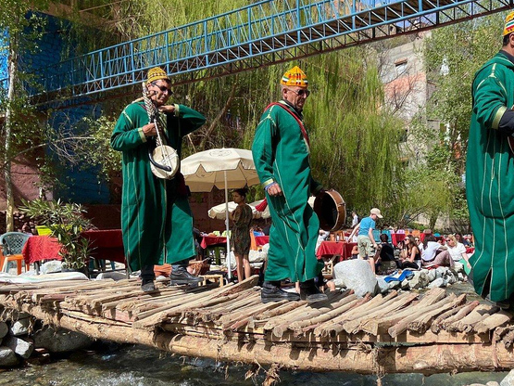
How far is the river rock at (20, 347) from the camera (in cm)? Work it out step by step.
Edges: (3, 341), (32, 352)
Actual size ~ 39.4 cm
Apparent size = sqrt((32 - 3)**2 + (352 - 341)**2) = 31 px
Focal length ~ 590 px
Depth = focal length * actual size / apparent size = 590 * 39.4 / 31 = 749.9 cm
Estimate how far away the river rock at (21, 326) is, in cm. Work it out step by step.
Edges: (10, 327), (32, 327)
Actual size ~ 29.4 cm
Apparent size = 32 - 10 = 22 px
Depth = focal length * actual size / apparent size = 590 * 29.4 / 22 = 788.5 cm
